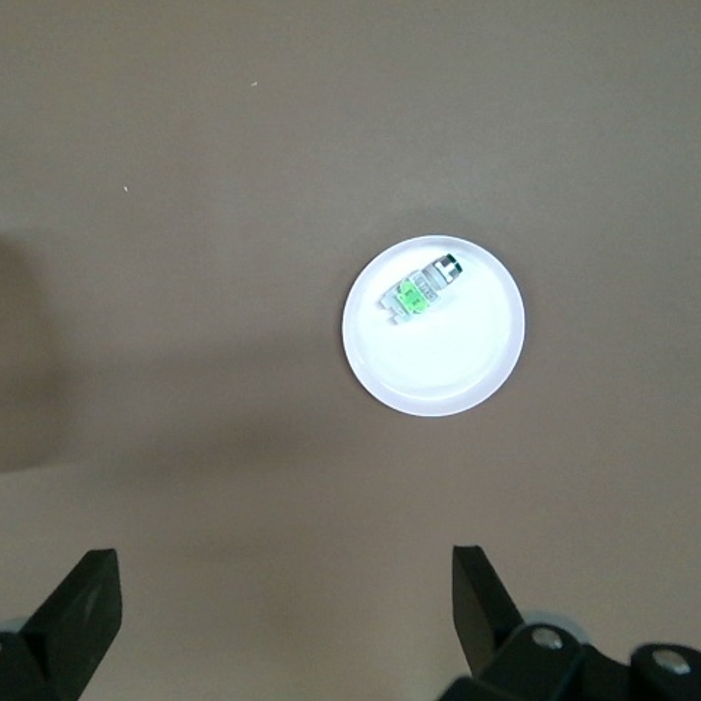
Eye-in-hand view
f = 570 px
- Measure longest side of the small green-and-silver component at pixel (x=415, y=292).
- 80 mm
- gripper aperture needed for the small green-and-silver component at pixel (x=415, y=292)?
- 36 mm
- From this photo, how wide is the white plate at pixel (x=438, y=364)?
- 183 mm
